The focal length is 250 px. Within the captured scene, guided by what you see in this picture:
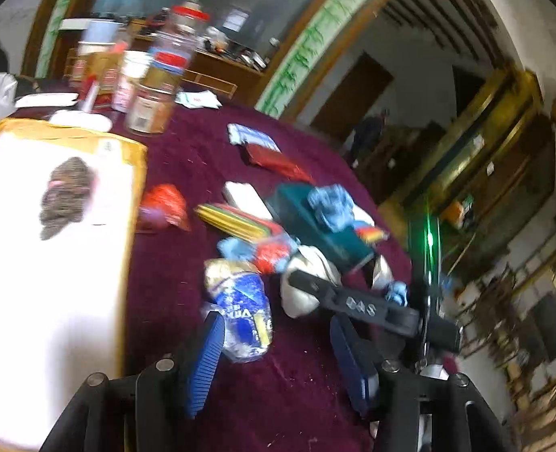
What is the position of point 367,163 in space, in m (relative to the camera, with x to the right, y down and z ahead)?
(1.261, -0.917, 3.308)

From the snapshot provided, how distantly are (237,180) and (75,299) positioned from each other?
293 millimetres

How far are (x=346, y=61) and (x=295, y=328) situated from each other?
499.9 cm

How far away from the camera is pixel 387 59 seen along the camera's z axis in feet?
12.300

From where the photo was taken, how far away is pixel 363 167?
131.92 inches

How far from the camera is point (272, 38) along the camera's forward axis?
1.071m

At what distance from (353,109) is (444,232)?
10.928ft

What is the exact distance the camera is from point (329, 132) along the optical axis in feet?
15.799

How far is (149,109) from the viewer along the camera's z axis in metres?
0.312

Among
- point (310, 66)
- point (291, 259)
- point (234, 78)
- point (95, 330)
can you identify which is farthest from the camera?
point (310, 66)

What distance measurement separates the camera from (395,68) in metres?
3.862

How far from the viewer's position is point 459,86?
3009 millimetres

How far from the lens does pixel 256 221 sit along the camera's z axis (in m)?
0.263

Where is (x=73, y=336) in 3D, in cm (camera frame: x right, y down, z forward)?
(-14.4, 7.2, 11.5)

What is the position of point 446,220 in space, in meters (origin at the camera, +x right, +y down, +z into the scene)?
(1.639, -0.098, 2.025)

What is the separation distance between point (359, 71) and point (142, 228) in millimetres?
5131

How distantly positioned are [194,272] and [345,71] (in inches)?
197.20

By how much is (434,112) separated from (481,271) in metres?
3.268

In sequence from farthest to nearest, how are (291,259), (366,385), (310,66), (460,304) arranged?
(460,304)
(310,66)
(291,259)
(366,385)

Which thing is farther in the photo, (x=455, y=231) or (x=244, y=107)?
(x=455, y=231)

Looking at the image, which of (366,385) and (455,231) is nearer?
(366,385)

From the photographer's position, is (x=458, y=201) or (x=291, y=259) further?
(x=458, y=201)

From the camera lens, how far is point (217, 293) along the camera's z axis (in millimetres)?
192
